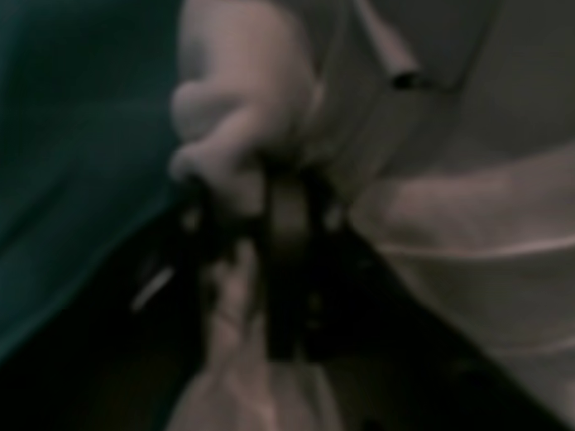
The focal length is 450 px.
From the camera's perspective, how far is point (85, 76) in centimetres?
10.0

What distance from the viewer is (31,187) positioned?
94mm

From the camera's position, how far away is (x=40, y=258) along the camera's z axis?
0.09 meters

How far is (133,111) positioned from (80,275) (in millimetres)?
40

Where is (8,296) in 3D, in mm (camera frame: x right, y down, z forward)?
(-59, 17, 91)

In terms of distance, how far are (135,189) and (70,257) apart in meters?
0.02

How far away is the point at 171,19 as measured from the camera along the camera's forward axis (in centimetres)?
10.9

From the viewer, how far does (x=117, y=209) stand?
102mm

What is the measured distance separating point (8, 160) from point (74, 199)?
0.60 inches

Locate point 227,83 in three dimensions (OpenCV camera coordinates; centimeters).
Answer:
(-1.4, -3.0, 10.4)

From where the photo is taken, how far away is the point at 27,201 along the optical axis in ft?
0.31

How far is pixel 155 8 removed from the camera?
0.355ft

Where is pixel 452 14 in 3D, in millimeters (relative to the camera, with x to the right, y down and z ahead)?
(47, -58, 137)

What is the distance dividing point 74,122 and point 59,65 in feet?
0.04

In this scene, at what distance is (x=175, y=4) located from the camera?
11.0 cm

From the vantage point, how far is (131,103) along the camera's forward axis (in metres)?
0.10
